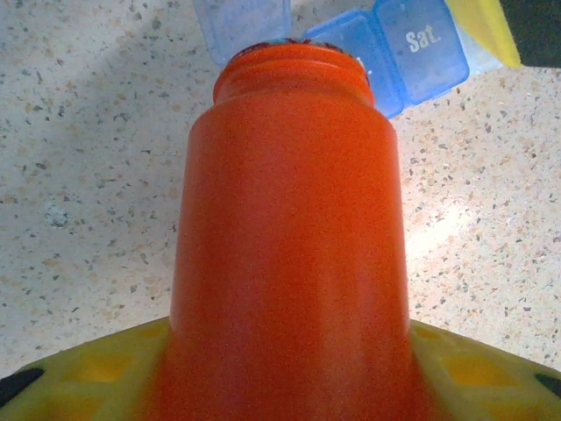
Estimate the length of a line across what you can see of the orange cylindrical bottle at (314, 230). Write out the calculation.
Real size ≈ 4.6 cm
Edge pixels: (179, 230), (401, 231)
Size in the image = sqrt((401 - 179)^2 + (231 - 230)^2) = 222 px
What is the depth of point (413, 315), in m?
0.160
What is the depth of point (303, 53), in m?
0.071
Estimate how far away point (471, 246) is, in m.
0.159
